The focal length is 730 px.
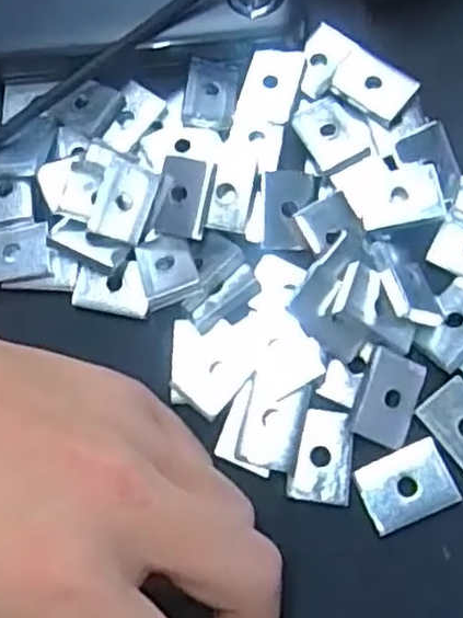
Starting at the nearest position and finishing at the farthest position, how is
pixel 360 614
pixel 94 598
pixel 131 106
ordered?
pixel 94 598
pixel 360 614
pixel 131 106

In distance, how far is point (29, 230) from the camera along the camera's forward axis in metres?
0.262

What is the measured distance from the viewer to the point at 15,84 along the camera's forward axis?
28.1cm

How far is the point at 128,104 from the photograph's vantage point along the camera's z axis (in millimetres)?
267

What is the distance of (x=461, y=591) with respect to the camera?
0.771 feet

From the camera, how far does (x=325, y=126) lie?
0.837ft

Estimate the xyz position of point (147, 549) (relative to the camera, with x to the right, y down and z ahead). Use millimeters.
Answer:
(-21, 59, 193)

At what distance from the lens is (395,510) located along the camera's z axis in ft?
0.787

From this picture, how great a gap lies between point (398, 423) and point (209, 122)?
0.123 metres

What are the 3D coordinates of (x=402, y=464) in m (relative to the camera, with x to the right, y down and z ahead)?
(0.054, 0.047, 0.241)

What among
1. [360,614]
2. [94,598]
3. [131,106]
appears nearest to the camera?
[94,598]

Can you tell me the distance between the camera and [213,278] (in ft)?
0.826

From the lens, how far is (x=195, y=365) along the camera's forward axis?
0.818 ft

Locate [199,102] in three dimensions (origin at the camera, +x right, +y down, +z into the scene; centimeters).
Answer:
(-1.2, -7.6, 25.9)

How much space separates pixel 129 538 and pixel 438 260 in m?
0.135

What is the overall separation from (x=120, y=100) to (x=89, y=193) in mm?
40

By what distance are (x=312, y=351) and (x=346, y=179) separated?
0.061m

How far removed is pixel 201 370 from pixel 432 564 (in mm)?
92

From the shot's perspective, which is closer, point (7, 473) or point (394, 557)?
point (7, 473)

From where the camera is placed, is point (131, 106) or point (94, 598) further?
point (131, 106)

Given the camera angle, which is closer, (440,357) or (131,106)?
(440,357)

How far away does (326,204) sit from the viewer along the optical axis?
0.818 feet

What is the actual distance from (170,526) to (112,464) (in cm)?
2.2
